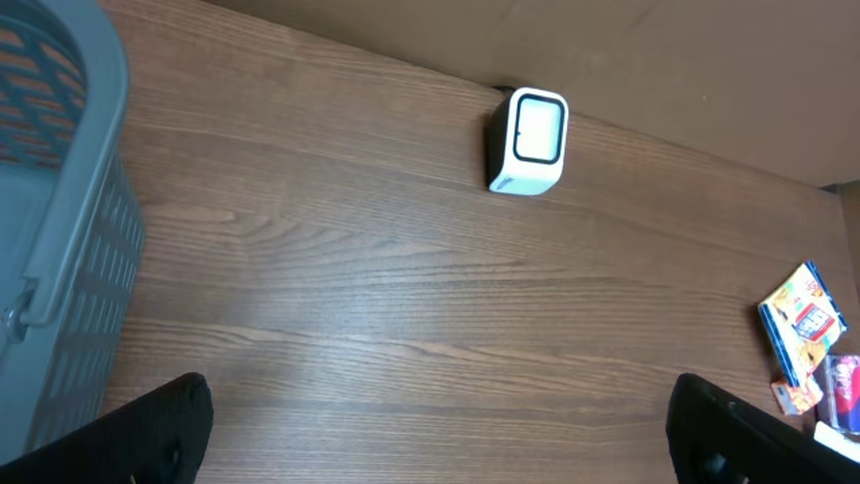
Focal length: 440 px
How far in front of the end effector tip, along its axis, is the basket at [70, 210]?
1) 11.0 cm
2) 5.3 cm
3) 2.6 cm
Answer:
1
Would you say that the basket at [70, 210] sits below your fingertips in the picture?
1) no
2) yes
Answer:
1
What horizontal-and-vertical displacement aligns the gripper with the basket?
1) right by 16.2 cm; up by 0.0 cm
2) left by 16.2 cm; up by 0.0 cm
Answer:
2
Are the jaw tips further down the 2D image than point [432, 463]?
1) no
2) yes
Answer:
1
